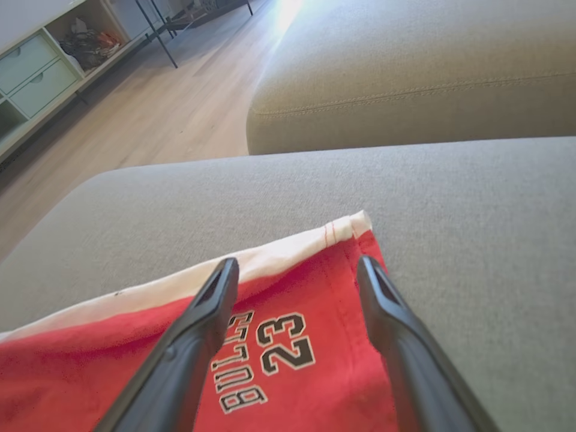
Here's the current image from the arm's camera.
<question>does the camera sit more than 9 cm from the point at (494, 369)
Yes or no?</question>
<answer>Yes</answer>
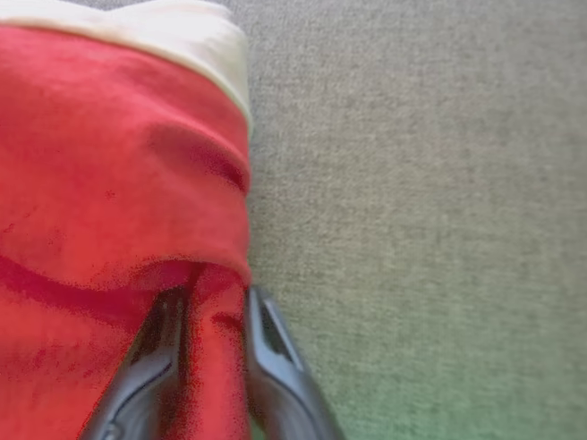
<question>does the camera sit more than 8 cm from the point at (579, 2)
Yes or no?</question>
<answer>Yes</answer>
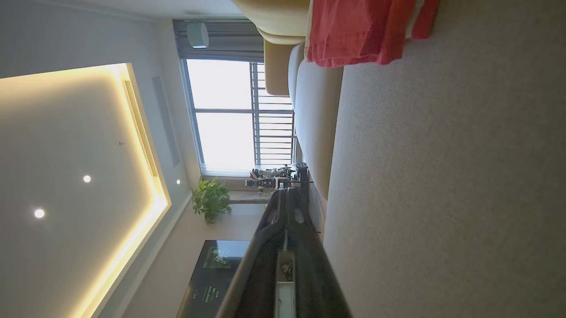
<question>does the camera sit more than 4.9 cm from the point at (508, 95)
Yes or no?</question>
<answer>Yes</answer>
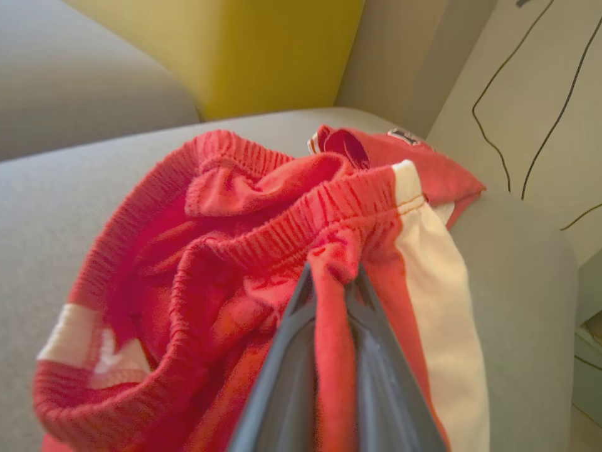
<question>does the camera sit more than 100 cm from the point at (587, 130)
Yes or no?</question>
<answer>No</answer>
